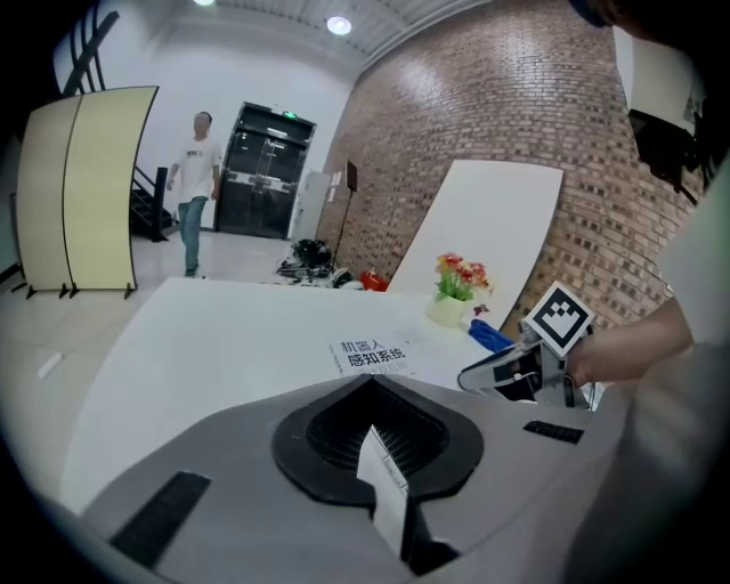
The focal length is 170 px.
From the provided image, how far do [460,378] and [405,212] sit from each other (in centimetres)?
181.1

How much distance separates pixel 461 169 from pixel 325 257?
2.577 meters

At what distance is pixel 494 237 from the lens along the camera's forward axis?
35.56 inches

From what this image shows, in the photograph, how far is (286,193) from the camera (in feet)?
12.939

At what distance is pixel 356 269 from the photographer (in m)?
2.449

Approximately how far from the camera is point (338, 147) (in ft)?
10.997

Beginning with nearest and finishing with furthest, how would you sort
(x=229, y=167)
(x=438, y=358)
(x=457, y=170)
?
1. (x=438, y=358)
2. (x=457, y=170)
3. (x=229, y=167)

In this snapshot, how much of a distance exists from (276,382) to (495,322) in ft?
3.369

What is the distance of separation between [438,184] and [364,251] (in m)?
1.254

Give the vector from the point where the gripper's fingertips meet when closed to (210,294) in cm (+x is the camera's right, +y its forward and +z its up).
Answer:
(-32.1, 16.0, 4.5)

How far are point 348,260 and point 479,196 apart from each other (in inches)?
78.40

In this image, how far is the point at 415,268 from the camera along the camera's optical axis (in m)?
1.295

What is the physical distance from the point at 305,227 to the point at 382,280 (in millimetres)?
2747

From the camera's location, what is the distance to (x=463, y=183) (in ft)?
3.655

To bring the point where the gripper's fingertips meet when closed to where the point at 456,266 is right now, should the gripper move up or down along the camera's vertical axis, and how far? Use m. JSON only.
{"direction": "up", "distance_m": 0.114}

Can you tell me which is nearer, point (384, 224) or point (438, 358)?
point (438, 358)

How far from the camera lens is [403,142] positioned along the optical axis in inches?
68.78

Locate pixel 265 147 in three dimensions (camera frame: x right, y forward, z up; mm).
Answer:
(-2535, 3111, 3507)

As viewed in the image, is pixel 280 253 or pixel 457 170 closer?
pixel 457 170

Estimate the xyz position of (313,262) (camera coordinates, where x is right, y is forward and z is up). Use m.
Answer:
(-0.904, 2.702, 0.451)

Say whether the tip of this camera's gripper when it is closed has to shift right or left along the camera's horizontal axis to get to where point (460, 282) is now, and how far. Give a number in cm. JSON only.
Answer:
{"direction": "right", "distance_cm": 22.4}

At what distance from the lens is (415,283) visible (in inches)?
49.84

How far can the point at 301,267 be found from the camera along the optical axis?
2.483 meters

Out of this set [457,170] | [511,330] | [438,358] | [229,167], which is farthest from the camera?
[229,167]

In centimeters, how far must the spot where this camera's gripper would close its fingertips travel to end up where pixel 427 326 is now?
33.6

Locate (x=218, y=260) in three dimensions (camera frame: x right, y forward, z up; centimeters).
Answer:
(-220.7, 204.0, 44.1)

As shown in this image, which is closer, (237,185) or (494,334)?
(494,334)
